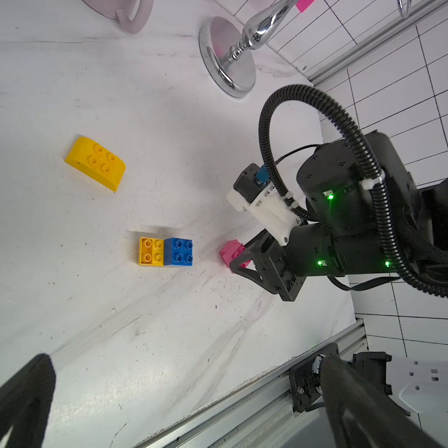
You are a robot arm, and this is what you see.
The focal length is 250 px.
The real-world distance between the blue brick at (x=178, y=248) and the yellow lego brick at (x=89, y=157) is approximately 5.6 inches.
The width across the yellow lego brick at (x=89, y=157) works out to 1.4 inches.
The estimated width of the blue brick at (x=178, y=248) is 1.4 inches.
